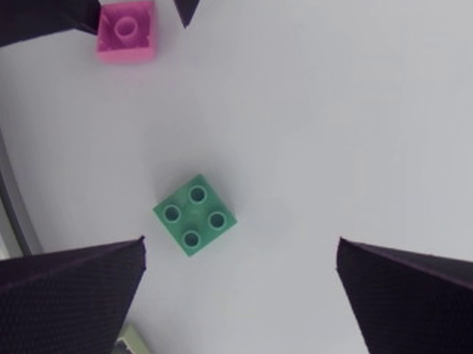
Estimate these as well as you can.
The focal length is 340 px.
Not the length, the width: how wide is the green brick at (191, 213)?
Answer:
30 millimeters.
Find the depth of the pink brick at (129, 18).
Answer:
168 millimeters.
